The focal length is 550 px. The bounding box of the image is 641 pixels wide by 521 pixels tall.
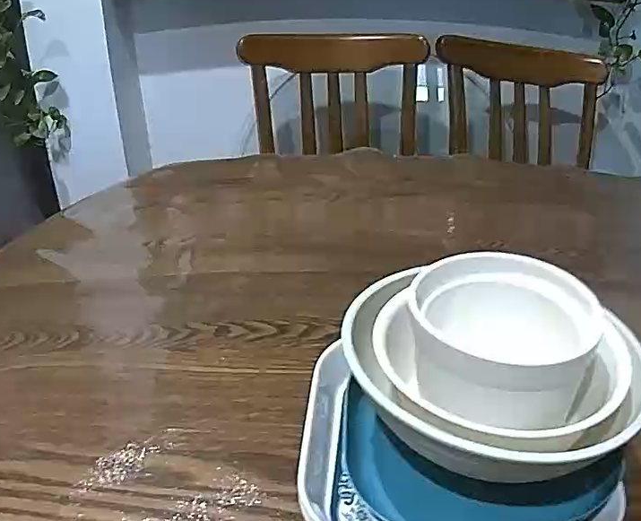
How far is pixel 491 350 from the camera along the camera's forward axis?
242 mm

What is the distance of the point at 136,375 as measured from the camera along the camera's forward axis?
32.0 centimetres

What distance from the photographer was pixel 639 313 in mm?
383

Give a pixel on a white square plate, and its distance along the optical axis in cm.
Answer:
(315, 460), 22.0 cm

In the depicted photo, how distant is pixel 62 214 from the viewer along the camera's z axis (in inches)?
23.43

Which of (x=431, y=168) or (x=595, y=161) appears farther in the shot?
(x=595, y=161)

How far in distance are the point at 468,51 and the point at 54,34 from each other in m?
1.013

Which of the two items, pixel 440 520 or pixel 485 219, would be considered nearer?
pixel 440 520

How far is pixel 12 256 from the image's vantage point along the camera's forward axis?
50.1cm

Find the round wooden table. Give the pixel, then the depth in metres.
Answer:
[120,361], 0.333 metres

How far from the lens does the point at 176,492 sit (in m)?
0.237

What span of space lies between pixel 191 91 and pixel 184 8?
0.246 metres

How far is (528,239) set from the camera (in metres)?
0.492

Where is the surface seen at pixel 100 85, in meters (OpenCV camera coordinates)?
(-0.549, -0.480, 1.305)

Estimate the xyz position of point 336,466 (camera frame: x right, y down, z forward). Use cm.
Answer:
(0.7, 8.6, 22.0)

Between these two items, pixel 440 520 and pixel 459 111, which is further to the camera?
pixel 459 111

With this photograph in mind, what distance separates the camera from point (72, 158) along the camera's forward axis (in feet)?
4.563

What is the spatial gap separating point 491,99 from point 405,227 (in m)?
0.928

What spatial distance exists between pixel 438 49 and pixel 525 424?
3.930 ft

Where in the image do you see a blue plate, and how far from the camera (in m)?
(425,496), 0.220 m
